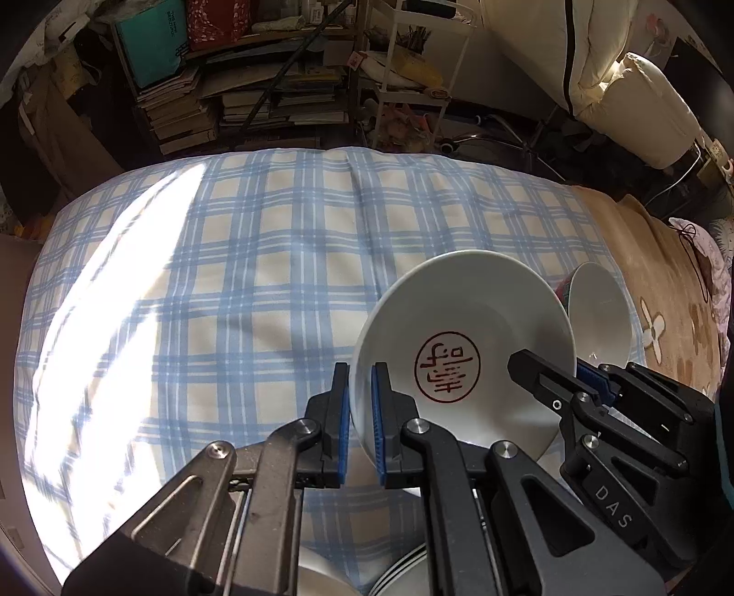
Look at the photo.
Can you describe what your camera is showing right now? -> A white bowl with a red circular mark inside is held between black grippers above a blue and white checked cloth, with shelves and household clutter in the background.
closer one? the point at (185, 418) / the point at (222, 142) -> the point at (185, 418)
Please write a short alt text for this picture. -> Black grippers hold a white bowl over a checked cloth.
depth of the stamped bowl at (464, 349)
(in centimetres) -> approx. 15.3 cm
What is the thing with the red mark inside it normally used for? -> It is a bowl, normally used for holding or serving food.
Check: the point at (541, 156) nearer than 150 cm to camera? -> yes
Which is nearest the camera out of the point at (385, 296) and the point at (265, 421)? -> the point at (385, 296)
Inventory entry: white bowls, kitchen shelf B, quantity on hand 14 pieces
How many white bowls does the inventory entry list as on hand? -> The entry lists 14 pieces on hand.
